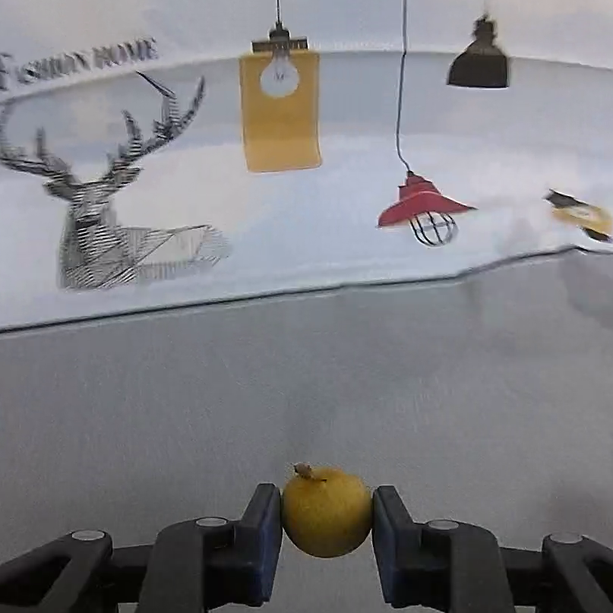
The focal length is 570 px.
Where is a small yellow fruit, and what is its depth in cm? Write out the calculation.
Pixel: (327, 503)
Edge pixels: (320, 557), (332, 468)
Apparent size = √((332 - 320)² + (557 - 468)²) = 90 px
Physical size ≈ 2.2 cm
Depth = focal length · physical size / apparent size = 570 · 2.2 / 90 = 13.9 cm
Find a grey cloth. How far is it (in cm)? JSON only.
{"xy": [575, 390], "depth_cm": 33.4}
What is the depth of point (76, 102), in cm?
35.9
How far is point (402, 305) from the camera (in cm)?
36.3
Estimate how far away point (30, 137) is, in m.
0.366
